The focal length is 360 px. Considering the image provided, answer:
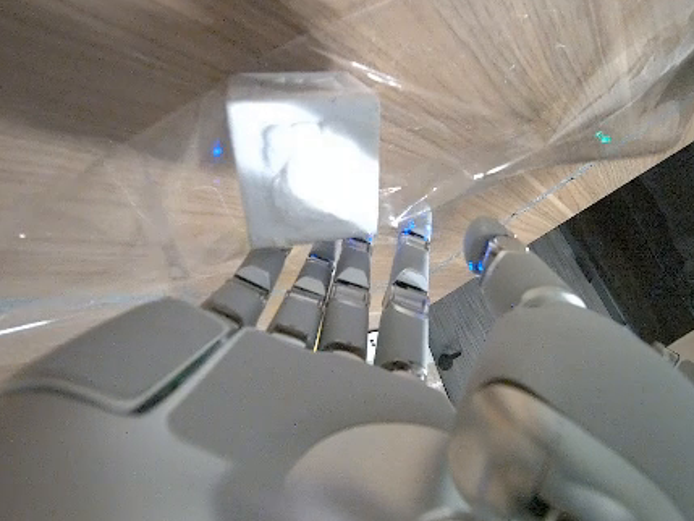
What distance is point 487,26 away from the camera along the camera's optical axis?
0.188m

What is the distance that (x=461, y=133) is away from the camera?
26.7cm

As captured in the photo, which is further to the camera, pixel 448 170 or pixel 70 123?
pixel 448 170

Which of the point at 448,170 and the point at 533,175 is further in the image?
the point at 533,175

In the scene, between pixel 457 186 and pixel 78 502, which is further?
pixel 457 186

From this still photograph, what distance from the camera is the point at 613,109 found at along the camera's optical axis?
1.138 ft

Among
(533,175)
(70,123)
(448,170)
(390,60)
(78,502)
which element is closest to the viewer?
(78,502)

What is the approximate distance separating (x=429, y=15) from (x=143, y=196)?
165mm

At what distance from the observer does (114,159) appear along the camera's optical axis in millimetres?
168

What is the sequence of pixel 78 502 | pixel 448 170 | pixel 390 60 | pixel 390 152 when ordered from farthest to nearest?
1. pixel 448 170
2. pixel 390 152
3. pixel 390 60
4. pixel 78 502

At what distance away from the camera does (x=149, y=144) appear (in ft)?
0.552

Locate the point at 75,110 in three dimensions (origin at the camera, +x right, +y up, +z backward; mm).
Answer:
(-101, 52, -142)

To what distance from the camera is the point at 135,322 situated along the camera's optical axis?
69mm

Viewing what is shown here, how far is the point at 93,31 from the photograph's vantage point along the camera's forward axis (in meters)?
0.123

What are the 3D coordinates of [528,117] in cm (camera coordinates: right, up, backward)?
(14.9, 10.8, -28.7)

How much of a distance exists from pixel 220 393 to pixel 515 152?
1.154 feet

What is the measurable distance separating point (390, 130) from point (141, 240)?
165 millimetres

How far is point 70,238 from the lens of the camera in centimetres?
19.9

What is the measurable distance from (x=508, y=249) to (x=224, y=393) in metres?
0.076

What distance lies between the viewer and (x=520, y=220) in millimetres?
569

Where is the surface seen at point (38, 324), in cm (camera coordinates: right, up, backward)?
(-21.0, -4.1, -25.8)

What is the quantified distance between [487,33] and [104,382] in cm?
21.9
